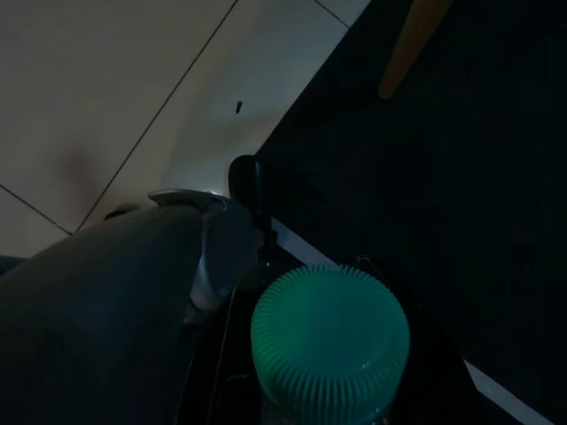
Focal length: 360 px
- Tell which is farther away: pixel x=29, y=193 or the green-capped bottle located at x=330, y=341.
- Pixel x=29, y=193.
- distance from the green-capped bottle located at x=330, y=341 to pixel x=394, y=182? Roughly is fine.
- Around 57 centimeters.
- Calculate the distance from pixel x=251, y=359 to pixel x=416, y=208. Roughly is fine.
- Around 58 centimeters.
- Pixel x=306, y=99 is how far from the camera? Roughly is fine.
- Around 61 centimeters.
